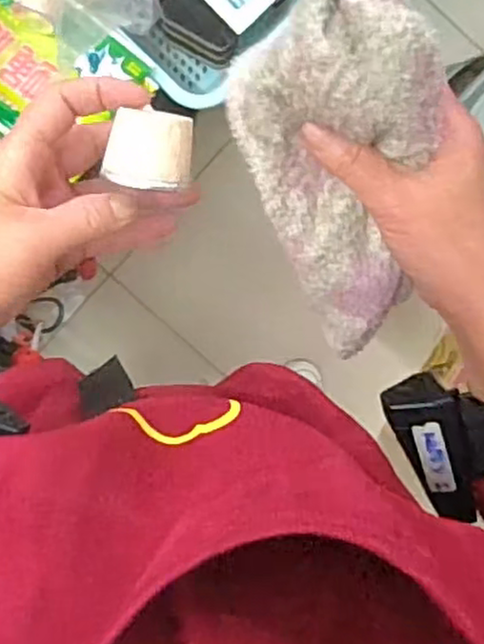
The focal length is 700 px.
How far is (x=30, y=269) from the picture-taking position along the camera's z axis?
299 mm

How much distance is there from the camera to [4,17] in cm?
63.4

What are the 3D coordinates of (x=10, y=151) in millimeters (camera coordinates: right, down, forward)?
(-103, -76, 298)

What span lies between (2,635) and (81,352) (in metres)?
1.07

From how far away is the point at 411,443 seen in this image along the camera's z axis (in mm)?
352

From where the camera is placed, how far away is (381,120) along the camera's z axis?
0.29 m

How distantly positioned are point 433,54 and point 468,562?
191 millimetres

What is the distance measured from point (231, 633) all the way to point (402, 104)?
0.681ft

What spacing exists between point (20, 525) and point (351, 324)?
0.21 metres

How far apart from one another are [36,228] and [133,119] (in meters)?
0.07

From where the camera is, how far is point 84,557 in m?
0.22

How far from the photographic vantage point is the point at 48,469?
240 millimetres

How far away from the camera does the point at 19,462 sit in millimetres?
235

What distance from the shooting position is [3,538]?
21.5 centimetres

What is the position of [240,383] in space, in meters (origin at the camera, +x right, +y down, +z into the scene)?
(-0.004, 0.054, 0.662)

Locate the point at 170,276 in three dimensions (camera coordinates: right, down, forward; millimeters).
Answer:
(-130, -84, 1228)

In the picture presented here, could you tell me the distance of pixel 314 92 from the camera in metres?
0.29

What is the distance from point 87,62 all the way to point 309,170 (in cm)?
41.0
